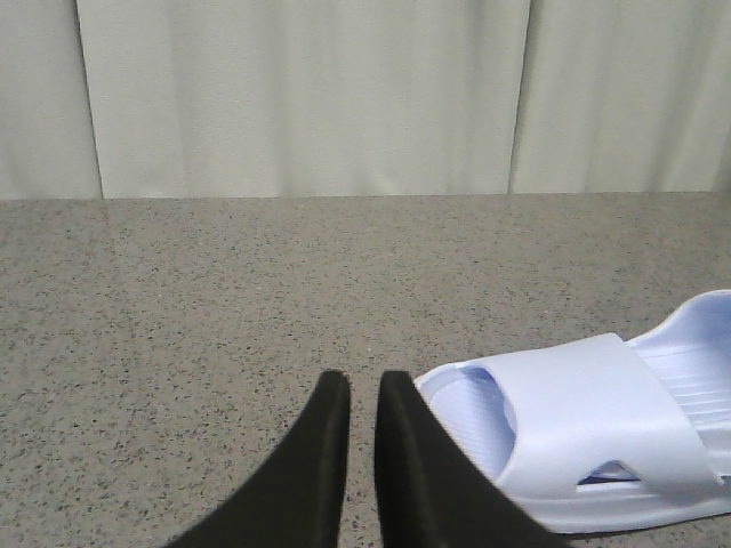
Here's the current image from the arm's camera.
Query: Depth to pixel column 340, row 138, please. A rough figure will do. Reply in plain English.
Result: Pixel column 340, row 138 sits about 598 millimetres away.
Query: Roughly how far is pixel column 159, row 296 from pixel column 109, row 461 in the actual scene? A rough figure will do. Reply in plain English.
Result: The distance is about 158 millimetres.
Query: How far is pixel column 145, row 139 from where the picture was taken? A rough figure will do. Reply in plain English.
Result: It's 561 millimetres away.
